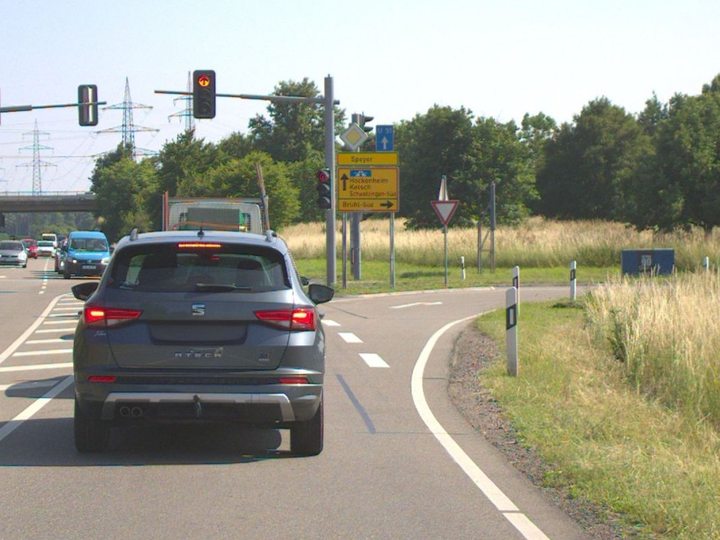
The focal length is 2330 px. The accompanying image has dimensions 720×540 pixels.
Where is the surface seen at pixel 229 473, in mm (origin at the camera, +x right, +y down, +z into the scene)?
(-858, 1328, 15269)

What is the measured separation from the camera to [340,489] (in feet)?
47.6

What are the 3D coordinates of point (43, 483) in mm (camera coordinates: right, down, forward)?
(-1992, 1330, 14577)

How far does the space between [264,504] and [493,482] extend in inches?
82.8

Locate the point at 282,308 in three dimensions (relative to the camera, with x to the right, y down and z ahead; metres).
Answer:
(-0.53, 0.26, 15.96)

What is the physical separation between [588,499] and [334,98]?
2127 inches

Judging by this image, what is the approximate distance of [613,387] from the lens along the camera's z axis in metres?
25.4

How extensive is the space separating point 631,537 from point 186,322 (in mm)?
4326

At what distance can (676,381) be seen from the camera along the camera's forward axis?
26063 millimetres

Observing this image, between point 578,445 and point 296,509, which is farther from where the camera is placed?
point 578,445

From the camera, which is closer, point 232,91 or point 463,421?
point 463,421

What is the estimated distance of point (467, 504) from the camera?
13790mm

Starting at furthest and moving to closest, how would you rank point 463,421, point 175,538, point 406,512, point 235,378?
point 463,421 > point 235,378 > point 406,512 > point 175,538

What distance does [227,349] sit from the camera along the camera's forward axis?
1585 cm

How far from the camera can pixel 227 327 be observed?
626 inches

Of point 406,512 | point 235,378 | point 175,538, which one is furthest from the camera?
point 235,378

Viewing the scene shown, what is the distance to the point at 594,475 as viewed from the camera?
1548 cm

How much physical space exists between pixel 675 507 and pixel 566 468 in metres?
3.02

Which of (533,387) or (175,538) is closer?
(175,538)

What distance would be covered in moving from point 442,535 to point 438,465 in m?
3.85

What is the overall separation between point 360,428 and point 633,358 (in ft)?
36.4

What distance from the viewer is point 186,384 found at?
1578 centimetres

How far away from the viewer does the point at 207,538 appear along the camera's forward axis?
39.3ft
